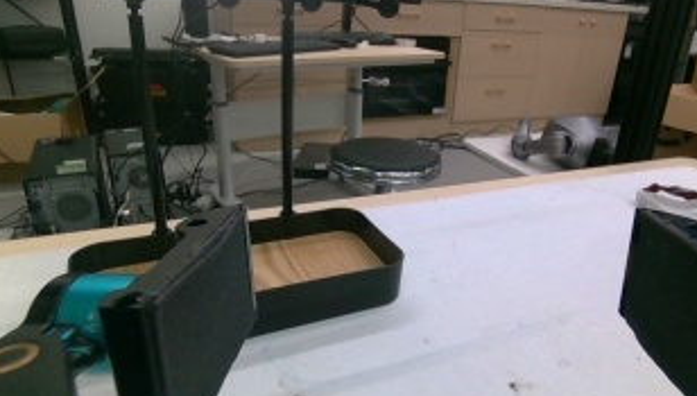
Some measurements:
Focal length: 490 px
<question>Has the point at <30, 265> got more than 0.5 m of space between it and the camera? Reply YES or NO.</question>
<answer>NO.</answer>
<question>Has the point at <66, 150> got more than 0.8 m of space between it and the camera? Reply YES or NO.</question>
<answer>YES.</answer>
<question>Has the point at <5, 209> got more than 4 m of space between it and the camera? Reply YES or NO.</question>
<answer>NO.</answer>
